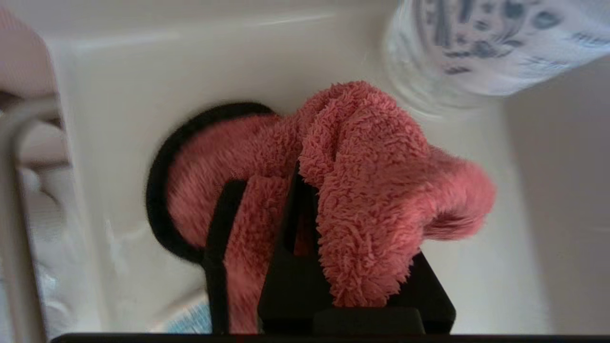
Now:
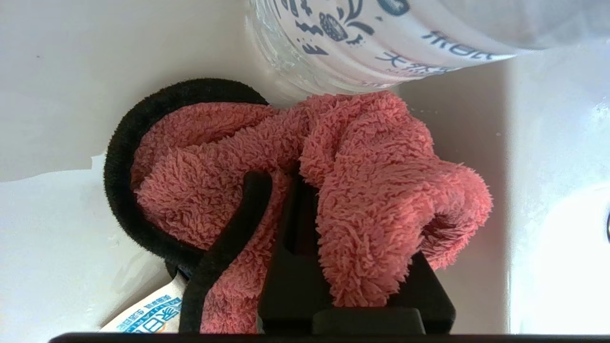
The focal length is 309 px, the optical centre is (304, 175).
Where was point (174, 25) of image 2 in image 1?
[317, 65]
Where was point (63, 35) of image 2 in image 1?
[243, 77]
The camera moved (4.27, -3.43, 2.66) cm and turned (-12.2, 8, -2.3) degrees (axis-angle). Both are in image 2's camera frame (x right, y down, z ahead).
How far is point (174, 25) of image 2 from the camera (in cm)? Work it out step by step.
Match in image 1: (317, 65)
Lens distortion: small
Corrected for the turn = (317, 65) rotated by (12.2, -8, 2.3) degrees = (279, -17)
Disparity in x = 279 - 174 = 105 px
Pixels from centre = 279 - 304 = -25 px
Depth = (focal length × move right - pixels from centre × move ahead) / disparity = (309 × 4.27 - (-25) × 2.66) / 105 = (1319.43 - (-66.5)) / 105 = 1385.93 / 105 = 13.2 cm
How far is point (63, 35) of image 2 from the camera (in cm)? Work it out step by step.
Match in image 1: (243, 77)
Lens distortion: small
Corrected for the turn = (243, 77) rotated by (12.2, -8, 2.3) degrees = (194, -12)
Disparity in x = 194 - 63 = 131 px
Pixels from centre = 194 - 304 = -110 px
Depth = (focal length × move right - pixels from centre × move ahead) / disparity = (309 × 4.27 - (-110) × 2.66) / 131 = (1319.43 - (-292.6)) / 131 = 1612.03 / 131 = 12.3 cm
